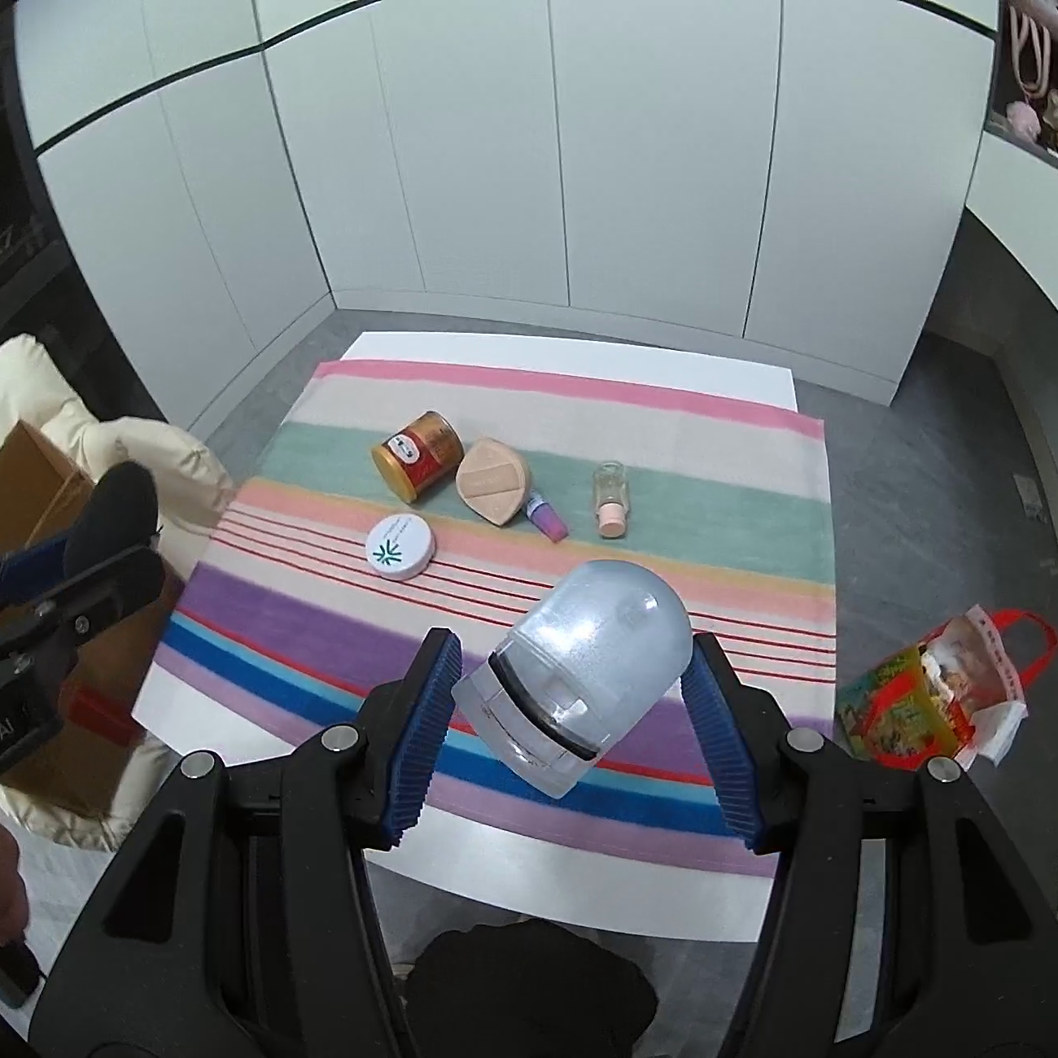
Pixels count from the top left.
With the gripper opened to 1.9 centimeters, will the translucent dome-shaped plastic container fit between the fingers?
Answer:
No
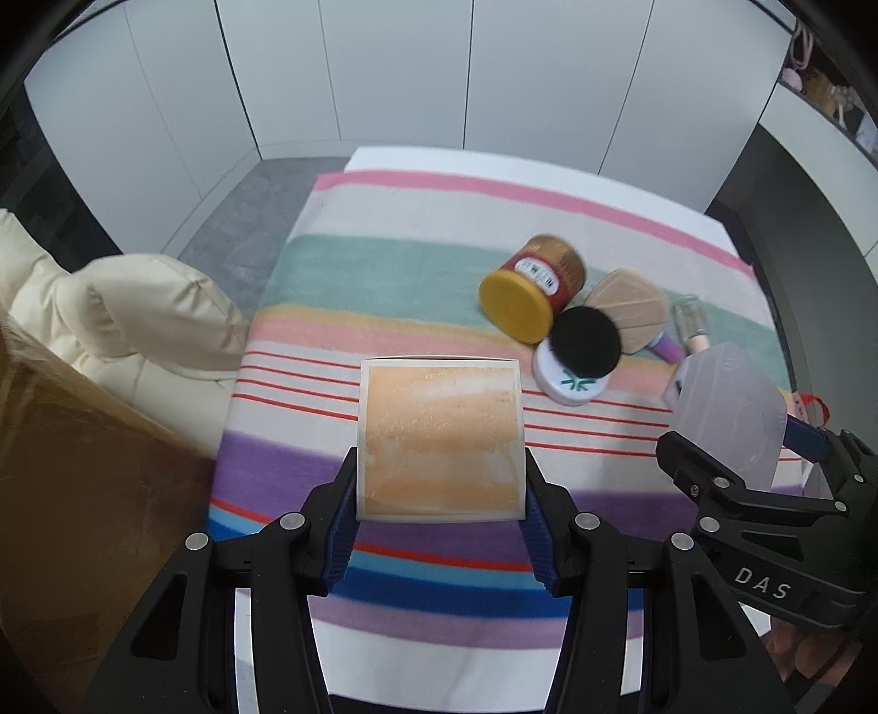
With the gripper opened to 2.7 centimeters, will the cardboard box at [440, 427] fit between the fingers?
Answer:
No
